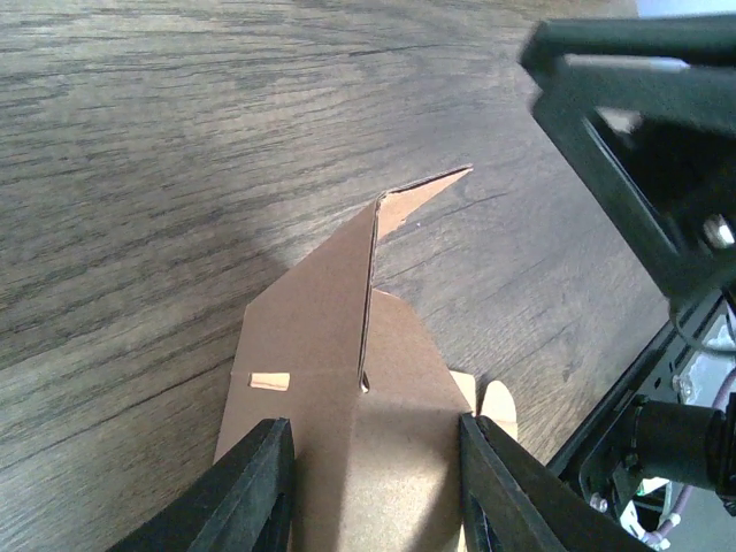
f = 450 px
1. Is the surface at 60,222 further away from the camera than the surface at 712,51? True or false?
true
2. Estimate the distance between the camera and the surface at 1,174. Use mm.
153
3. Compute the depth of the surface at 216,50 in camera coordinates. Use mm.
202
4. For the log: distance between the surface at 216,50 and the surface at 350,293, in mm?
163
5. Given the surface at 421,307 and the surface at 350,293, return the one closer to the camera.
surface at 350,293
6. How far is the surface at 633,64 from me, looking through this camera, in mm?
113
